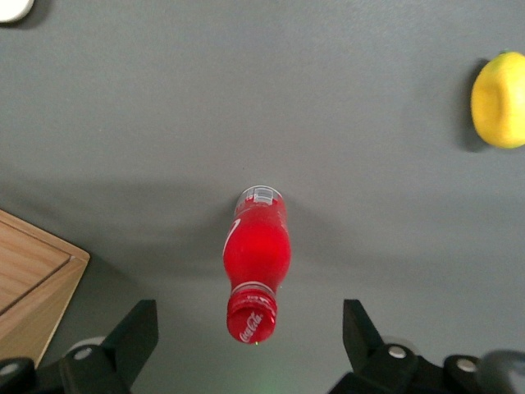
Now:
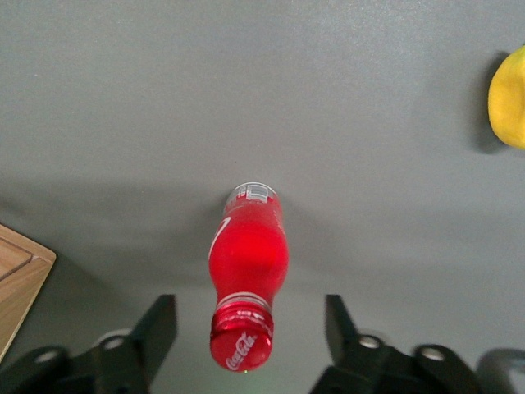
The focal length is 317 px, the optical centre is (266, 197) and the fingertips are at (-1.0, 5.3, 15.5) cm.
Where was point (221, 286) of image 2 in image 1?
[234, 277]
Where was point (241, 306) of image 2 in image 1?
[250, 292]
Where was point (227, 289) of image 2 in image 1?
[239, 279]
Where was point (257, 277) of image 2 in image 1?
[264, 269]
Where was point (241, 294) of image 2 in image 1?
[250, 283]
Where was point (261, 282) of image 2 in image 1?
[266, 273]
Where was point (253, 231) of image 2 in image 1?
[260, 231]
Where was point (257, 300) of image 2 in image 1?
[263, 288]
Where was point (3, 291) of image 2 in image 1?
[49, 288]
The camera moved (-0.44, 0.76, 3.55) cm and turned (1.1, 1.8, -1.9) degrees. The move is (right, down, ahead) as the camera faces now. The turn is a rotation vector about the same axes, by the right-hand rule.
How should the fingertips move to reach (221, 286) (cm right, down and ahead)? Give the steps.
Match in image 1: (234, 277)
Lens distortion: small
Without the rotation = (234, 277) rotated by (-1.1, -1.8, 1.9) degrees = (221, 283)
Shift in y = 283 − 286 = -3 px, too small to triangulate
Estimated depth ≈ 16.3 cm
Right of the camera = (x − centre x) × depth ÷ focal length = (221 − 266) × 16.3 ÷ 317 = -2.3 cm
Down from the camera = (y − centre y) × depth ÷ focal length = (286 − 197) × 16.3 ÷ 317 = 4.6 cm
Offset = (right, down, depth) − fingertips = (-2.3, 4.6, 16.3) − (-1.0, 5.3, 15.5) = (-1.3, -0.7, 0.8) cm
Is that point where the fingertips would close? maybe
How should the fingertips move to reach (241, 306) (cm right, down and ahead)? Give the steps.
Match in image 1: (250, 292)
Lens distortion: small
Without the rotation = (250, 292) rotated by (-1.1, -1.8, 1.9) degrees = (237, 298)
Shift in y = 298 − 306 = -8 px, too small to triangulate
Estimated depth ≈ 13.5 cm
Right of the camera = (x − centre x) × depth ÷ focal length = (241 − 266) × 13.5 ÷ 317 = -1.1 cm
Down from the camera = (y − centre y) × depth ÷ focal length = (306 − 197) × 13.5 ÷ 317 = 4.6 cm
Offset = (right, down, depth) − fingertips = (-1.1, 4.6, 13.5) − (-1.0, 5.3, 15.5) = (-0.1, -0.7, -2.0) cm
Is that point where the fingertips would close? yes
